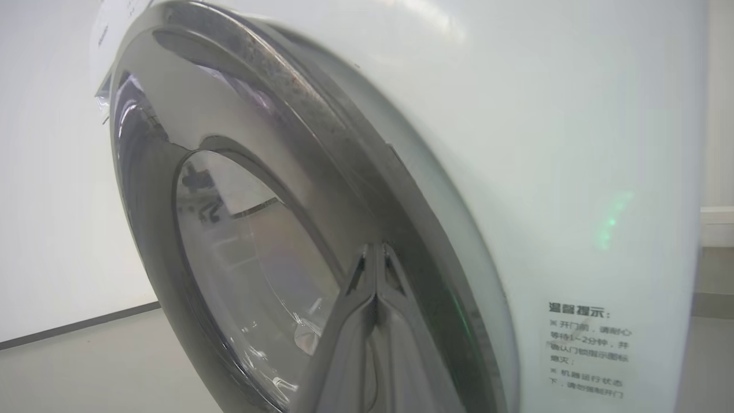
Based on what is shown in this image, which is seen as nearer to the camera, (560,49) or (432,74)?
(560,49)

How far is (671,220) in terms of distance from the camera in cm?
9.1

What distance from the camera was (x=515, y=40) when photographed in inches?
4.07

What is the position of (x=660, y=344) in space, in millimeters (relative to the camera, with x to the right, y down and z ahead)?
(113, 53, 101)

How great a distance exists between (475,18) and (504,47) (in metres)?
0.015

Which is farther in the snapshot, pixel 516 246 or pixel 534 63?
pixel 516 246

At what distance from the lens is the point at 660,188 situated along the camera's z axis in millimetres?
90

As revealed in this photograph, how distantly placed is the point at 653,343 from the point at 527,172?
83mm

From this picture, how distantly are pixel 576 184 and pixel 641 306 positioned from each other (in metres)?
0.053

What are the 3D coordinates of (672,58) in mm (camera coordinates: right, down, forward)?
(89, -43, 81)

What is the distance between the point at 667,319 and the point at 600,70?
93 millimetres

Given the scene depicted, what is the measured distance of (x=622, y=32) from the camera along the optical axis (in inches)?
3.39

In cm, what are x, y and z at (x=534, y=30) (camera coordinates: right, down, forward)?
(5.7, -6.0, 9.9)

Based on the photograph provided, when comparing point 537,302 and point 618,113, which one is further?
point 537,302

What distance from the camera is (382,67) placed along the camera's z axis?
137mm

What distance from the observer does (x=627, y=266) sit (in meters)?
0.101

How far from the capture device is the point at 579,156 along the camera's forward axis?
102 millimetres

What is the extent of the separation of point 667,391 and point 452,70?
157mm

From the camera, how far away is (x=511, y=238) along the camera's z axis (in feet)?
0.411

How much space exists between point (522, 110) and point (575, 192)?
3.7 centimetres

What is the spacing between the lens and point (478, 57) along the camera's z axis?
11.2 centimetres
